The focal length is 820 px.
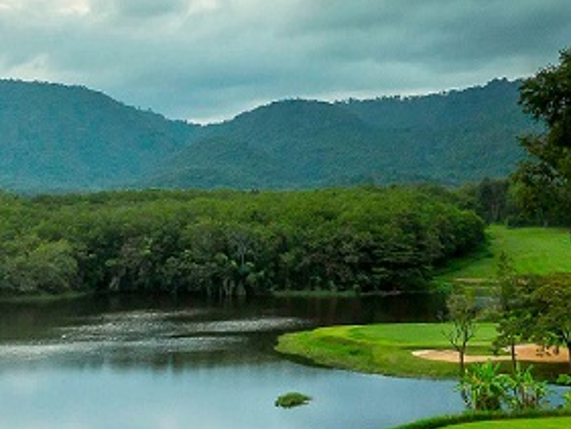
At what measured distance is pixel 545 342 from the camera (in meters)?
46.4

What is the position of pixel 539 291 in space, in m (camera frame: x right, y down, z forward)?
(14.04, 4.29, 45.09)

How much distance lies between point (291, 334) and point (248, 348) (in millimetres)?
5967

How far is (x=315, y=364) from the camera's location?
182 feet

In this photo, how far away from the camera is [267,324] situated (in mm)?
74663

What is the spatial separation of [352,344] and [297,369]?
5944mm

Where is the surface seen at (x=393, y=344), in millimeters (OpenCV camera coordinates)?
(7517, 9094, 56758)

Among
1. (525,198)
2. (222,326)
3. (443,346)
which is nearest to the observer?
(525,198)

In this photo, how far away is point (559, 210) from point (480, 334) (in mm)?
44097

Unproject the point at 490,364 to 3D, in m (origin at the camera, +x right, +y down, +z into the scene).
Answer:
(11.03, 8.10, 43.69)

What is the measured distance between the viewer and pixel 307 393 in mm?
46430

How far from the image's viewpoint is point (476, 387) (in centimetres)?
4210

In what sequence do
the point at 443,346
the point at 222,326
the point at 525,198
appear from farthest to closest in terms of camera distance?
1. the point at 222,326
2. the point at 443,346
3. the point at 525,198

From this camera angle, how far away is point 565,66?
16.6 metres

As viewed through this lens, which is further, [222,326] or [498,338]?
[222,326]

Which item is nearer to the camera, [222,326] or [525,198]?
[525,198]

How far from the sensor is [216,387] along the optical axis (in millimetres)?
48237

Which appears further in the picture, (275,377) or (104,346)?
(104,346)

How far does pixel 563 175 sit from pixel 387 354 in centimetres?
4021

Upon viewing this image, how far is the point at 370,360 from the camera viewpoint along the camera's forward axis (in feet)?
181

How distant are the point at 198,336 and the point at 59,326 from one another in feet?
52.0

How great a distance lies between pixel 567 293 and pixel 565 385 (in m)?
6.16

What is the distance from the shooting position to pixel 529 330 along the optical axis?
146 ft
